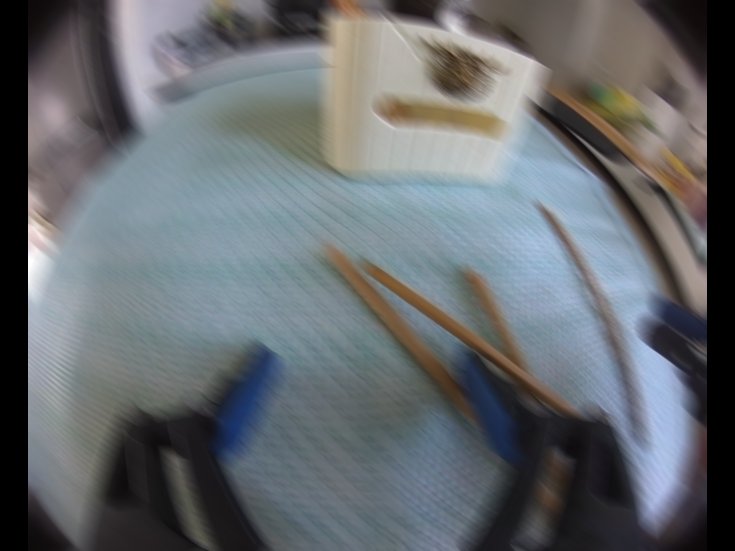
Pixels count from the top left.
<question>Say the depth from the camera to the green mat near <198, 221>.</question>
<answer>6.2 inches.</answer>
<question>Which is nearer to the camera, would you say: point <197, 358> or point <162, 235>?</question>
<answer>Point <197, 358>.</answer>
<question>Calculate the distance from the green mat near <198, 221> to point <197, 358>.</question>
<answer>4.0 inches.</answer>
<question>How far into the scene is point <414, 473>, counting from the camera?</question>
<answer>3.5 inches.</answer>
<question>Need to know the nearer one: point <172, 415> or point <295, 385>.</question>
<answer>Point <172, 415>.</answer>
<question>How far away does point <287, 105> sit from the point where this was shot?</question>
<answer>11.0 inches.</answer>
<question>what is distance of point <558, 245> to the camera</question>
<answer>6.7 inches.</answer>
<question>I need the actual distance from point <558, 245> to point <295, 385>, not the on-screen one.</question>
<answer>8.4 inches.</answer>
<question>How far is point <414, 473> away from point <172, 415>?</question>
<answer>3.8 inches.</answer>
